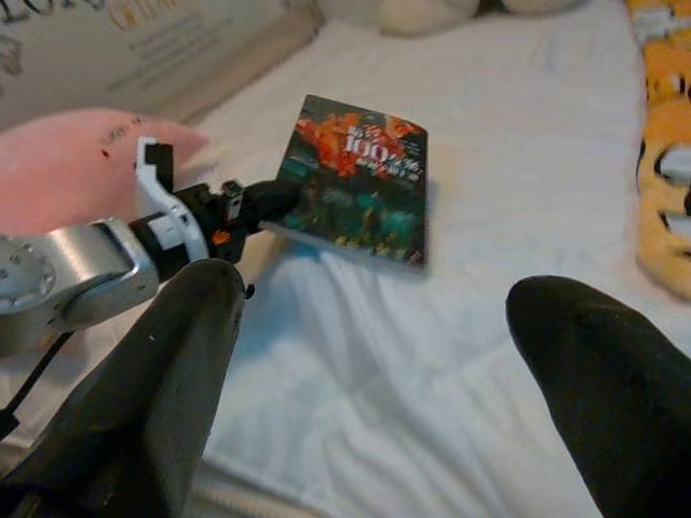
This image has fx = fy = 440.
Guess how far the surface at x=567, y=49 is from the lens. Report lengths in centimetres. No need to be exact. 77 cm
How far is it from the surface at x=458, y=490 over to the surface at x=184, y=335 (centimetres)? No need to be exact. 27 cm
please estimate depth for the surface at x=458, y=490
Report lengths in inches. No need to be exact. 11 in
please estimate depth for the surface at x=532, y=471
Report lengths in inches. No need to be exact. 11 in
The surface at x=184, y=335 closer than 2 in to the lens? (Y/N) N
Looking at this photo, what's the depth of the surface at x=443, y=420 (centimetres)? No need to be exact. 31 cm
